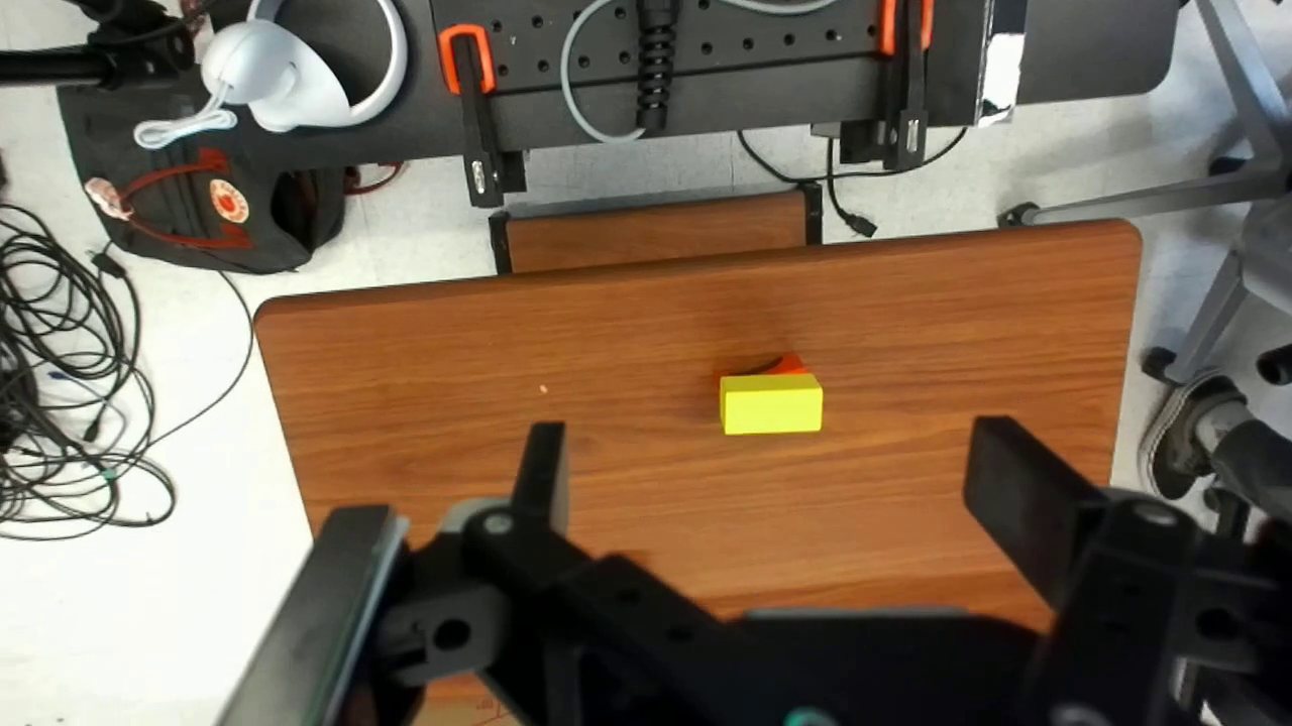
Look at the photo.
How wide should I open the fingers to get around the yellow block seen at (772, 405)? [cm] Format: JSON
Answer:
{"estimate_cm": 3.7}
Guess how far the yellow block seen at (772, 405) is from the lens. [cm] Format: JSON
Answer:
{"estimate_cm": 46.3}
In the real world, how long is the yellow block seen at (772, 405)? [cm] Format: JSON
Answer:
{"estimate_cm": 6.4}
